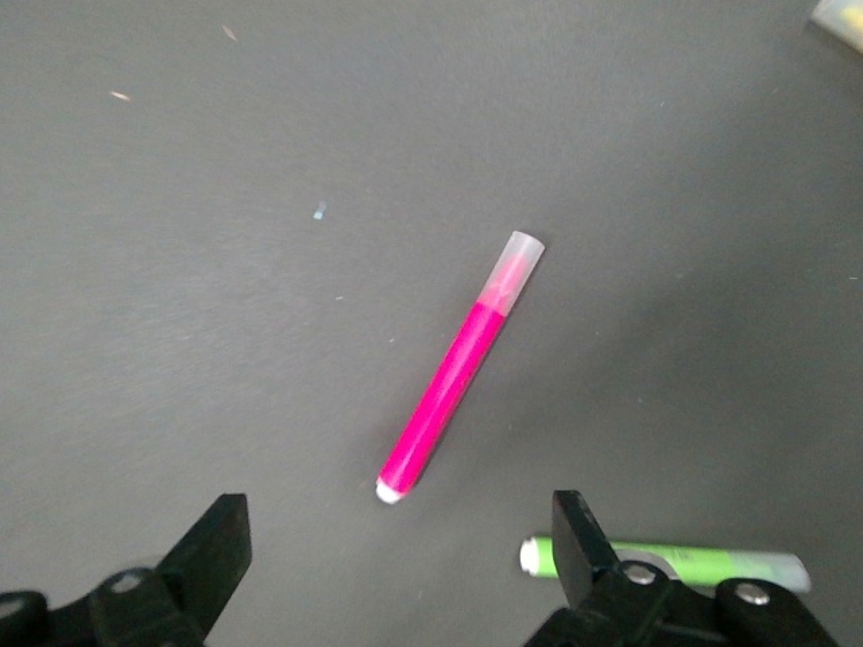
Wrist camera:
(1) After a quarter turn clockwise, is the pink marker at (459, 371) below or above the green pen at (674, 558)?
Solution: above
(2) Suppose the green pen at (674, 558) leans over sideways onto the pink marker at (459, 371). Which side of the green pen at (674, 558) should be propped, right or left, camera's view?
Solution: left
